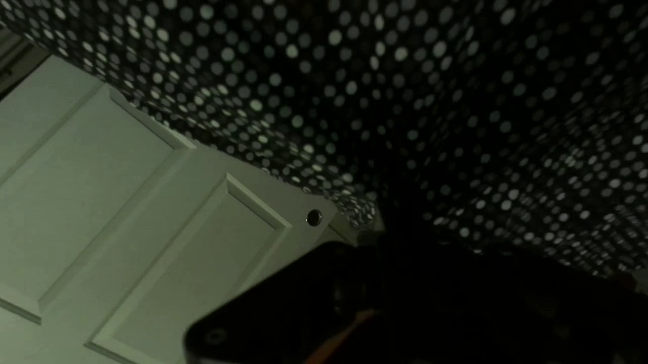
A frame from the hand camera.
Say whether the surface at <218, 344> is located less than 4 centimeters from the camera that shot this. Nope
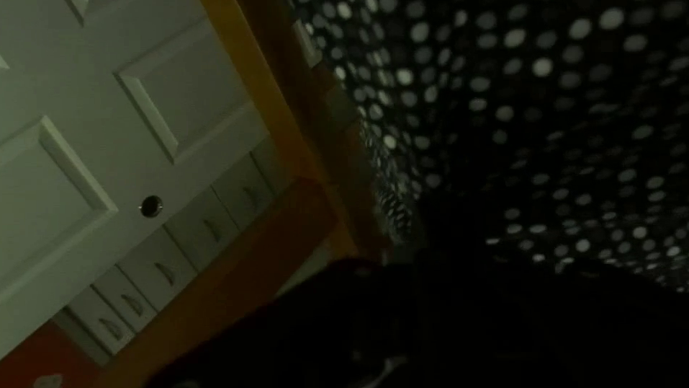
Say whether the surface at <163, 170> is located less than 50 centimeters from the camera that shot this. Nope
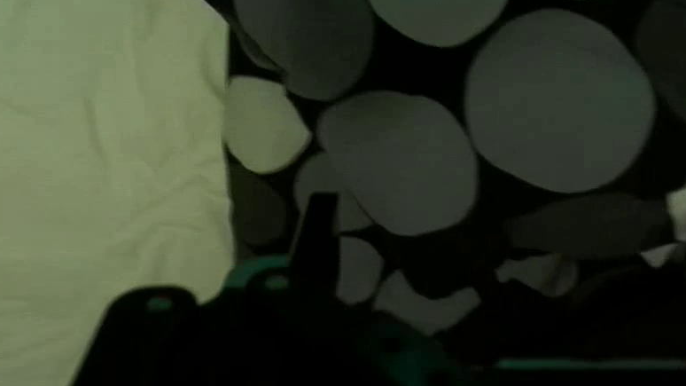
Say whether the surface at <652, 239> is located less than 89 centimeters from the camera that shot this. Yep
